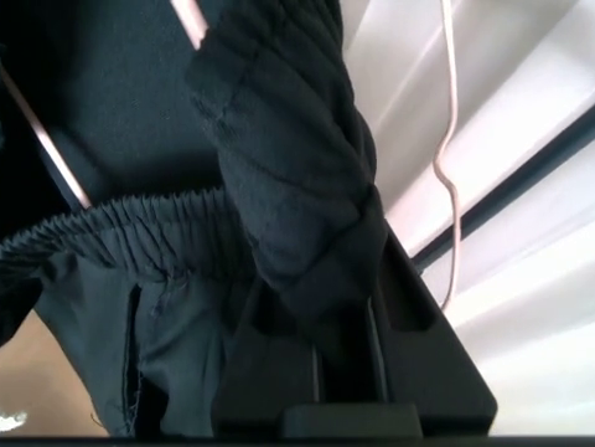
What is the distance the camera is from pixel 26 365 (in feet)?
3.279

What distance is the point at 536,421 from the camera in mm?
1023

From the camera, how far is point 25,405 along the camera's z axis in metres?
0.966

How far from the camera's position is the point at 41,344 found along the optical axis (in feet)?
3.398

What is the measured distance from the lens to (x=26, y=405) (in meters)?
0.967
